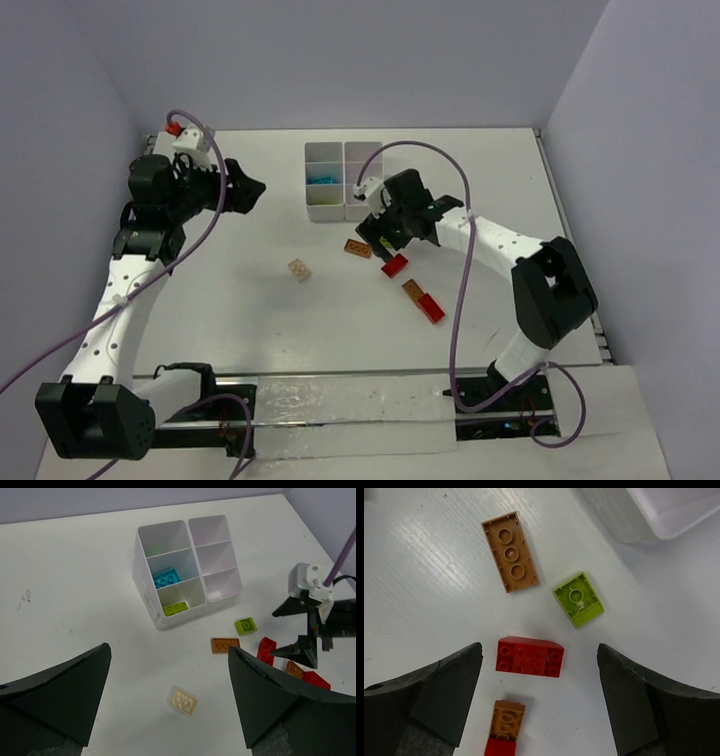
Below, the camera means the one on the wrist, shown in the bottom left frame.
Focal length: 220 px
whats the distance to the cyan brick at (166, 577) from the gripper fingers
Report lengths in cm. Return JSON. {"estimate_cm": 29.1}
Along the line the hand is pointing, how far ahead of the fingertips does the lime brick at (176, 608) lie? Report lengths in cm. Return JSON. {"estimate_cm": 22.8}
